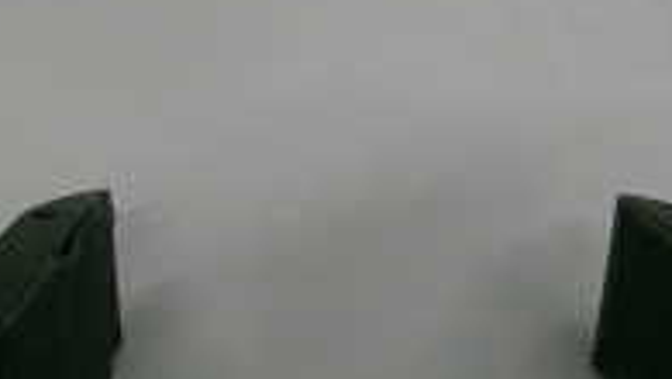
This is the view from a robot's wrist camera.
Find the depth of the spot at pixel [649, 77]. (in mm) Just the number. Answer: 139
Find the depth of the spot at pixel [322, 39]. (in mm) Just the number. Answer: 140
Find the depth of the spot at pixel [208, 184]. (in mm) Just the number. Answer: 123
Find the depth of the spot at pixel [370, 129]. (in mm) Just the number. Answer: 130
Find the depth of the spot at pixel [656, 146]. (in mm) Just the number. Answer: 131
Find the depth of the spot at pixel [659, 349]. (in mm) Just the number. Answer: 84
